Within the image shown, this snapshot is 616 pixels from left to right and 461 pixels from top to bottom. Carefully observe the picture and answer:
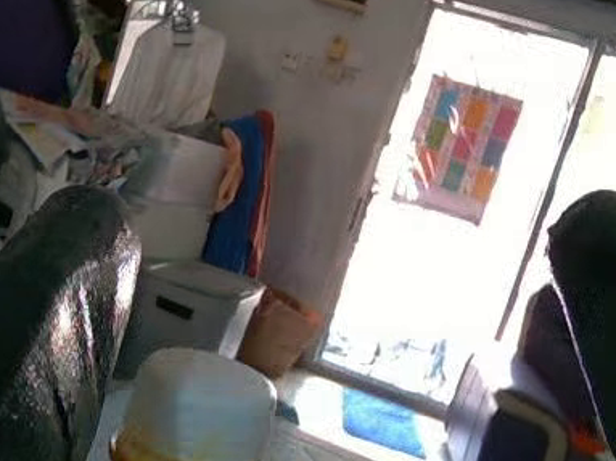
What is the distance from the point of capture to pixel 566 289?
0.097 m

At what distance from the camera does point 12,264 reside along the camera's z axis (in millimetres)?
71

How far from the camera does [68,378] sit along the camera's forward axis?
70 mm

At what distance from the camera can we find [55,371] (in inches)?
2.66

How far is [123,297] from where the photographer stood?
0.093m

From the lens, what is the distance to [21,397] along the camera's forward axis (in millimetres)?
61

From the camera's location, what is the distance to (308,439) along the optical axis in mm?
658

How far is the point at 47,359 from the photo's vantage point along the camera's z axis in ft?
0.218

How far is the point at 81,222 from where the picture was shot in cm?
8.3
